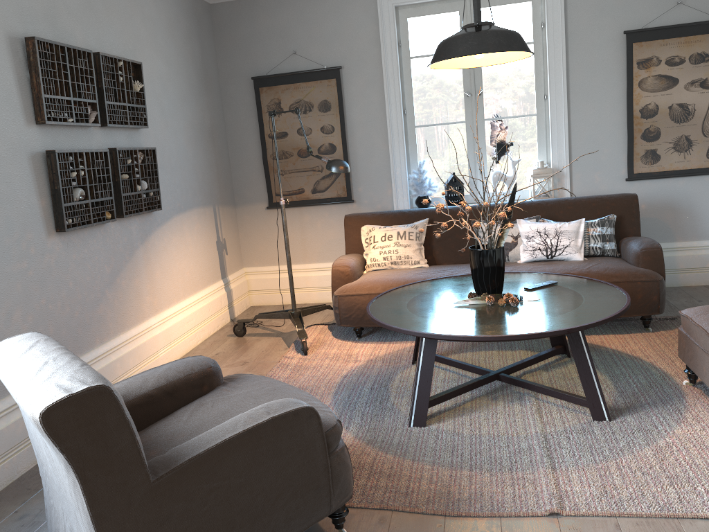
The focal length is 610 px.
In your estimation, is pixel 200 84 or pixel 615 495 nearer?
pixel 615 495

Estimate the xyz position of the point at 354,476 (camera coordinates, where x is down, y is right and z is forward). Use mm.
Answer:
(861, 1, 2461)

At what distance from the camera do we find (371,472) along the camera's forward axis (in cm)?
248

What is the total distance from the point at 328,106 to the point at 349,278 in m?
1.70

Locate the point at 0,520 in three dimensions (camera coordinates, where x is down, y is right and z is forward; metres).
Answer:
(1.01, -1.39, 2.41)

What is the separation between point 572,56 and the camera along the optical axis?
4793 millimetres

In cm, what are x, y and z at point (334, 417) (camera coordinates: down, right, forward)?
(51, -7, 203)

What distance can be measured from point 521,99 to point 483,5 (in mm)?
795

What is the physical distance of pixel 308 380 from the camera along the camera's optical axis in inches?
138

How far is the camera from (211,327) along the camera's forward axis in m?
4.80

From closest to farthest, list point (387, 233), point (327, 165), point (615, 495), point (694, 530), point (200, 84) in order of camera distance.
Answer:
point (694, 530)
point (615, 495)
point (327, 165)
point (387, 233)
point (200, 84)

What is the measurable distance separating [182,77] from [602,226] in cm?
325

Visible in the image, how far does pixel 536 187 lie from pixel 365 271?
5.06ft

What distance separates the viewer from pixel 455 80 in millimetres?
5028

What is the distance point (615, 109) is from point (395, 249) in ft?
6.85

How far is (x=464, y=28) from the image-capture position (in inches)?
114

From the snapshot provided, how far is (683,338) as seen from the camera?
116 inches

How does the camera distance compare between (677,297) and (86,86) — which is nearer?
(86,86)

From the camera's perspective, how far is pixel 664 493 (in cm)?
216

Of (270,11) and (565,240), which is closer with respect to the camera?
(565,240)

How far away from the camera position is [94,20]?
3585 millimetres

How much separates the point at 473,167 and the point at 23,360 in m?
4.03

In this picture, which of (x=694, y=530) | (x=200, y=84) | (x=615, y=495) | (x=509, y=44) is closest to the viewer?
(x=694, y=530)
